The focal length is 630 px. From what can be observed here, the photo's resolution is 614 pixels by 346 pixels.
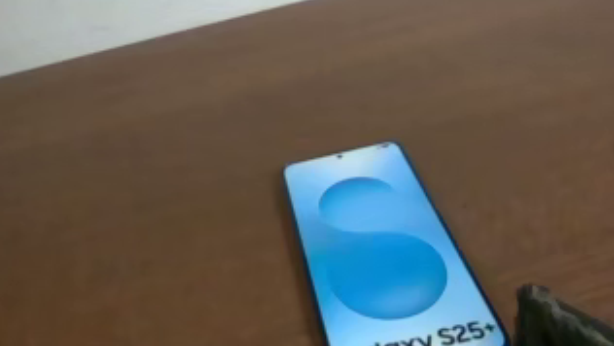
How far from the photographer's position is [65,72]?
0.568 meters

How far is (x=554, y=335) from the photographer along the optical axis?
0.093m

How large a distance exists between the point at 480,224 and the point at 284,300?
11.3 cm

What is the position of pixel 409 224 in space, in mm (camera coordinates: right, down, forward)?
(52, 26, 347)

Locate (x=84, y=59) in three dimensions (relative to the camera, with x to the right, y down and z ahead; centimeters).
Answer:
(-21.7, -11.0, 58.6)

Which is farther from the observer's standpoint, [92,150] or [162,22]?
[162,22]

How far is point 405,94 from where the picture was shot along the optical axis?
1.525 ft

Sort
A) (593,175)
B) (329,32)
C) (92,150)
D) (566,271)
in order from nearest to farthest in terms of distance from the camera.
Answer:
(566,271) → (593,175) → (92,150) → (329,32)

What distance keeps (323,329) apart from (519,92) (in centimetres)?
23.6

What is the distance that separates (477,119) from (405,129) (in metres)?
0.046

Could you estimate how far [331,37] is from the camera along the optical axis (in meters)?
0.552

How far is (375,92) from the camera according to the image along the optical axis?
469 mm

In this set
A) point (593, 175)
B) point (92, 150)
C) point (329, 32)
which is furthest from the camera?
point (329, 32)

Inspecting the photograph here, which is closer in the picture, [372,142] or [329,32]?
[372,142]

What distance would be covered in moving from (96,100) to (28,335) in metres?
0.247

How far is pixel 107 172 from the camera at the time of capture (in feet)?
1.411

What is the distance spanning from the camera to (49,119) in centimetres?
49.9

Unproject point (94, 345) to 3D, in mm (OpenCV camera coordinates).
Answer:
(-107, 86, 313)

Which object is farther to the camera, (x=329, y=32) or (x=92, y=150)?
(x=329, y=32)

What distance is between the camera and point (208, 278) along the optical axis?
341 millimetres

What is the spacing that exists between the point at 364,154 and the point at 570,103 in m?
0.142

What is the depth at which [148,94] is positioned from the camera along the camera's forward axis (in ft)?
1.687

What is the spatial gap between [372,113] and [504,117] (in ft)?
0.278
